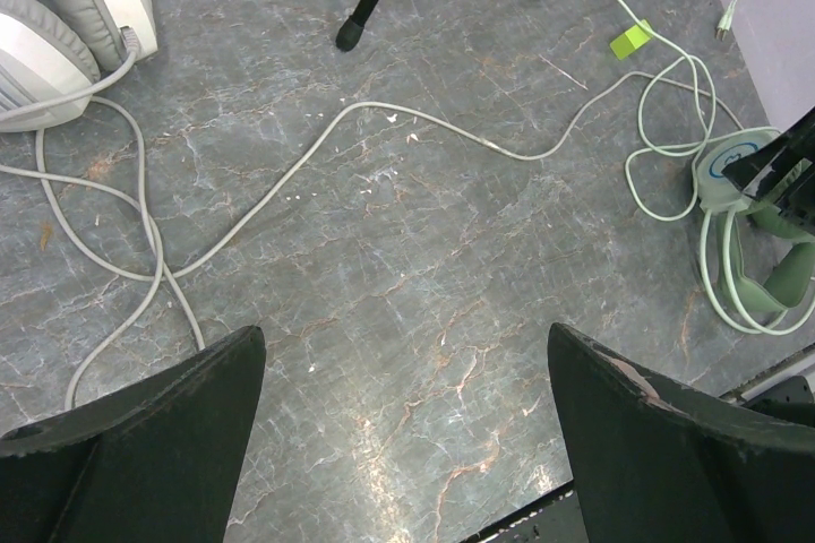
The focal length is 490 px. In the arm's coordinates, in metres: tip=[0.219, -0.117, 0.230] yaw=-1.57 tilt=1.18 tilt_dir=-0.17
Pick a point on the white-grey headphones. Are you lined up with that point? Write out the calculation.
White-grey headphones: pixel (2, 58)
Where the gripper would land if lowered straight down: (283, 376)
Gap right in the image ≈ -0.164 m
Gap up in the image ≈ 0.149 m
Image right, in the arm's axes = (cos(yaw), sin(yaw)) = (cos(-1.57), sin(-1.57)) = (0.001, -1.000)
Image up, in the arm's axes = (-sin(yaw), cos(yaw)) = (1.000, 0.001)
Move = gap right × image right + gap up × image up = -0.164 × (0.001, -1.000) + 0.149 × (1.000, 0.001) = (0.149, 0.164) m
Target = tip + move = (0.219, -0.117) + (0.149, 0.164) = (0.368, 0.047) m
Length of the move = √(0.149² + 0.164²) = 0.222 m
Lined up (within 0.02 m)? 0.222 ≥ 0.02, so no
